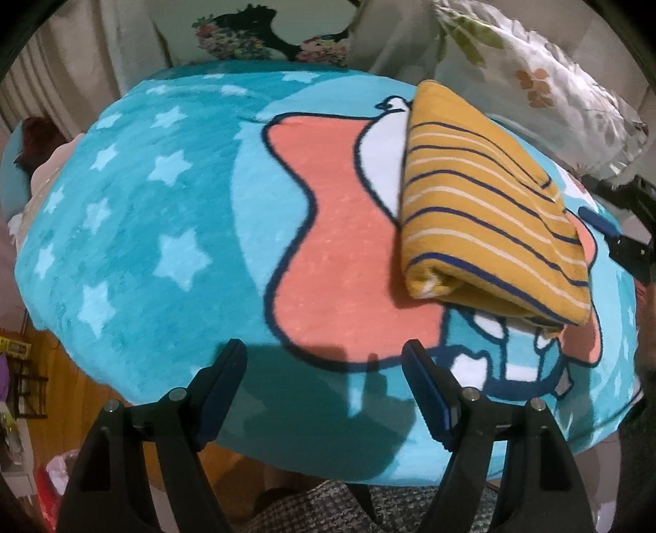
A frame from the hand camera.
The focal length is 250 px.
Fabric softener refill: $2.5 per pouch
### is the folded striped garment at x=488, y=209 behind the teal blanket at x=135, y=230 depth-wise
no

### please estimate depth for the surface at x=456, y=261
13.7 cm

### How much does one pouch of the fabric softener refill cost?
One pouch costs $2.5.

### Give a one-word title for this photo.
Laundry

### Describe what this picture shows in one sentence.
Black gripper fingers reach toward a blue blanket with stars and a cartoon design, on which a folded yellow striped garment lies, with pillows behind it.

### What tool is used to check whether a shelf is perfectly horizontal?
A spirit level

